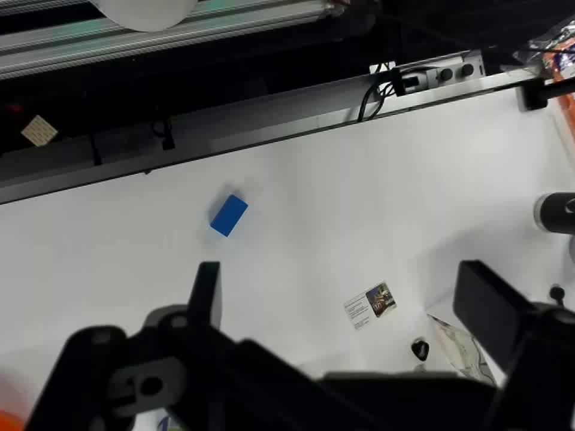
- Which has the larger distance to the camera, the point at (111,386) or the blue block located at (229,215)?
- the blue block located at (229,215)
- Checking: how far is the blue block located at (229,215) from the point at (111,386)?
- ~23.1 inches
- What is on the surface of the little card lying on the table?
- A dark picture and printed text
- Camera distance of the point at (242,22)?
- ~23.6 inches
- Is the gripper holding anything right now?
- No, nothing visible
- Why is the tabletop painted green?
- The tabletop isn't green; it's white.
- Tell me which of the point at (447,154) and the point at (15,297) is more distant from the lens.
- the point at (447,154)
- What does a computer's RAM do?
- It temporarily holds the data and programs the computer is currently using.
